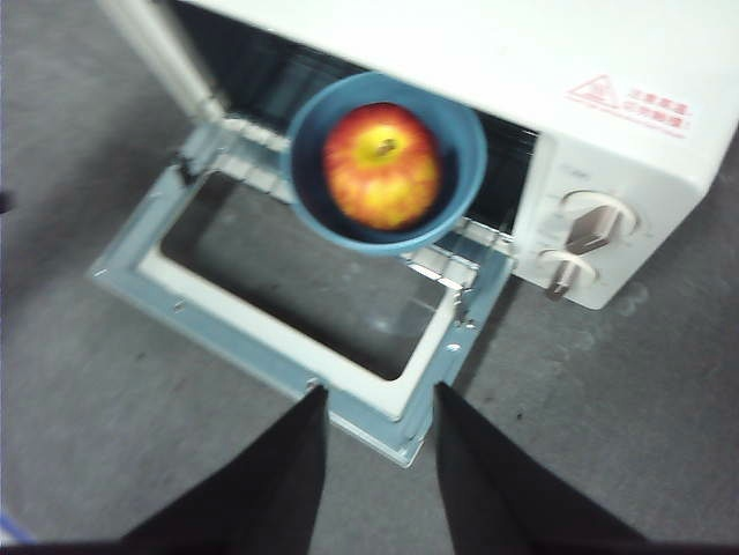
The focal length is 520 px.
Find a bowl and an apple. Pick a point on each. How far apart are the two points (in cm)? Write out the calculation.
Bowl: at (455, 126), depth ≈ 31.1 cm
Apple: at (381, 158), depth ≈ 30.2 cm
Offset across the image ≈ 4.9 cm
Depth offset = 31.1 − 30.2 = 0.9 cm
Total distance = √(offset across the image² + depth offset²) = √(4.9² + 0.9²) = 5.0 cm
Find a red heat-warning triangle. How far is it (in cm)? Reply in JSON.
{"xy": [598, 91], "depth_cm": 22.1}
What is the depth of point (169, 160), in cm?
48.5
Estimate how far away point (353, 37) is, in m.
0.25
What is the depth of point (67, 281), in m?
0.45
